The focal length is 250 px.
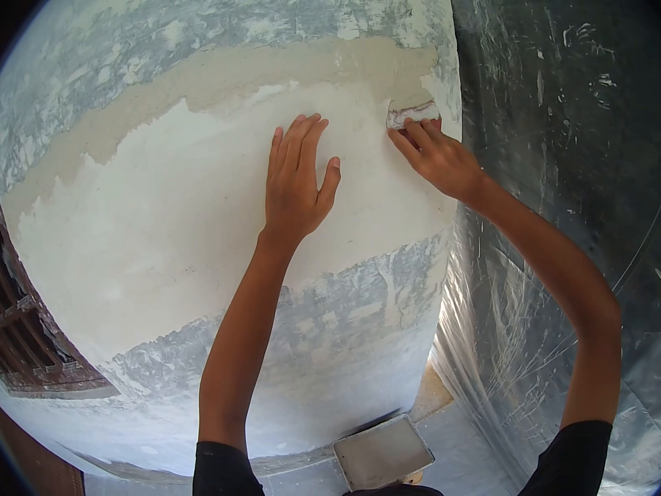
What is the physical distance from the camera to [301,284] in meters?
0.43

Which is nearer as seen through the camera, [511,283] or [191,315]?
[191,315]

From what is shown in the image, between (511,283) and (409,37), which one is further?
(511,283)

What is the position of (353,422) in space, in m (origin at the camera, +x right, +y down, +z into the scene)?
(0.080, 0.693, 0.836)

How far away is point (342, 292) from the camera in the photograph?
0.46m

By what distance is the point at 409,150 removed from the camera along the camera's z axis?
0.996ft

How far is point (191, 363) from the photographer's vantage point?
427 millimetres

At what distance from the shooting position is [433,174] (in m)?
0.30

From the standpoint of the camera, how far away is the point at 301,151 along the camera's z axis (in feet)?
0.92

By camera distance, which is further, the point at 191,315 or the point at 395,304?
the point at 395,304

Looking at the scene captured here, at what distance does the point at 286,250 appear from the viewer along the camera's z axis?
0.32m

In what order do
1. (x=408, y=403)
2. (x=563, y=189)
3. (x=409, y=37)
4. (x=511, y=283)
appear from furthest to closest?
1. (x=408, y=403)
2. (x=511, y=283)
3. (x=409, y=37)
4. (x=563, y=189)

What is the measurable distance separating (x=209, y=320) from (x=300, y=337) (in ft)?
0.61

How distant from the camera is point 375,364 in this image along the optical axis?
2.068 ft

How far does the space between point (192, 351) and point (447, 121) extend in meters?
0.63

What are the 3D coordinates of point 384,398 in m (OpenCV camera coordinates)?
(0.191, 0.546, 0.790)

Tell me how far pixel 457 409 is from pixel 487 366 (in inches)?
31.95

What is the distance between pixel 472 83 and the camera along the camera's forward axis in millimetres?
326

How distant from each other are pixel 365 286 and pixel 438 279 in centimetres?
19.1

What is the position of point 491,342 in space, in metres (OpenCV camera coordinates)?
(0.503, 0.297, 0.642)

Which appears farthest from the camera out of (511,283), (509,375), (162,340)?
(509,375)

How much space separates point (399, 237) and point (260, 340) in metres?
0.29

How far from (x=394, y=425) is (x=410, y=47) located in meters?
1.23
